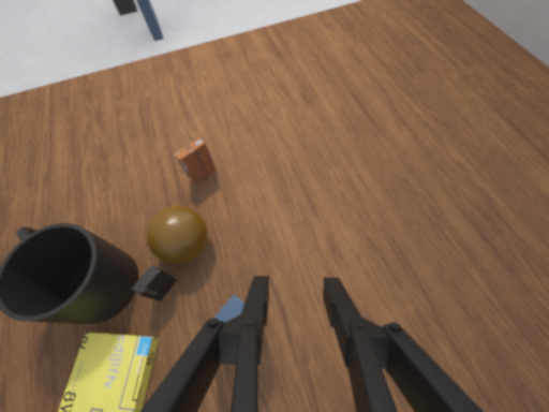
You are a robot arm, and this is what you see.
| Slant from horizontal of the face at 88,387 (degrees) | 0° |
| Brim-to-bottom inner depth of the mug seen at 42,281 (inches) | 3.2 inches |
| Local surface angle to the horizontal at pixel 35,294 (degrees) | 89° |
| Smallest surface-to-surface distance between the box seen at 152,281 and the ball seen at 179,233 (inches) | 0.3 inches |
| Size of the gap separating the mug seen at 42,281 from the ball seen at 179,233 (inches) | 1.2 inches |
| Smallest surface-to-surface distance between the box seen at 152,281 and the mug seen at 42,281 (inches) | 0.8 inches |
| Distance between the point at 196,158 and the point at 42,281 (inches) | 8.4 inches |
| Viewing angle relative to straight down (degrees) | 26° |
